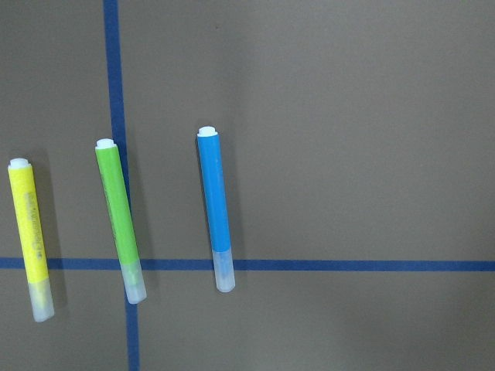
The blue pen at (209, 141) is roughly 1.5 cm across.
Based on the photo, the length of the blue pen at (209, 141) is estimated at 13.4 cm.
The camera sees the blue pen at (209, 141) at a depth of 26.0 cm.
